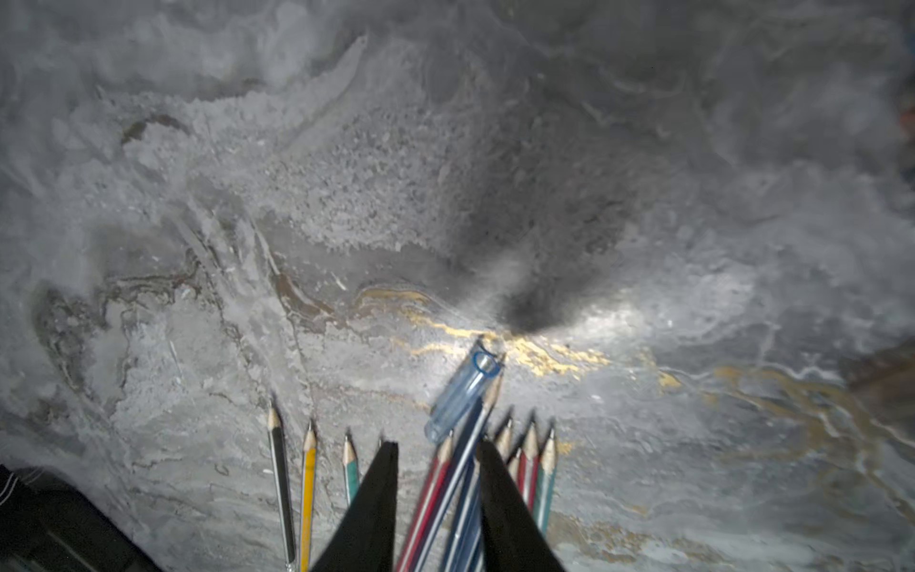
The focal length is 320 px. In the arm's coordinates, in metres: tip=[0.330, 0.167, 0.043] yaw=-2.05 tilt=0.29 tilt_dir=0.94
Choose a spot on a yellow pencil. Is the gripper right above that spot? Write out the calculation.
Yellow pencil: at (310, 449)
Spot straight below the gripper: (470, 381)
Offset right in the picture ≈ -0.089 m
Offset up in the picture ≈ -0.071 m
Picture right, in the arm's axes = (cos(yaw), sin(yaw)) = (cos(-2.05), sin(-2.05)) = (-0.461, -0.887)
Picture up, in the arm's axes = (-sin(yaw), cos(yaw)) = (0.887, -0.461)
Move = offset right · picture right + offset up · picture up = -0.089 · (-0.461, -0.887) + (-0.071) · (0.887, -0.461) = (-0.022, 0.112) m
Target = tip + move = (0.330, 0.167) + (-0.022, 0.112) = (0.308, 0.279) m
Distance to move = √((-0.022)² + 0.112²) = 0.114 m
Lined up (within 0.02 m)? 0.114 ≥ 0.02, so no
